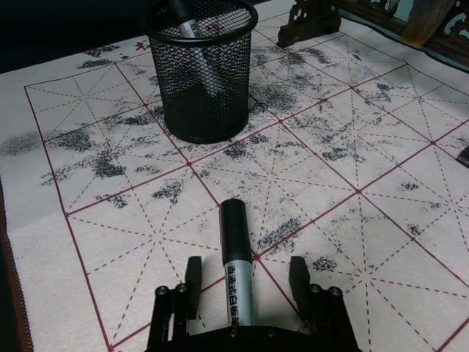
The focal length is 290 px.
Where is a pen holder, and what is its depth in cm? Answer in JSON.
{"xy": [202, 71], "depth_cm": 21.0}
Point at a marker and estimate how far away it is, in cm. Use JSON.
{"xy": [237, 256], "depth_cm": 17.5}
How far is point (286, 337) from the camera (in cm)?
10.5
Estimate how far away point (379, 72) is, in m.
0.339
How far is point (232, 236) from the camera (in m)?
0.184
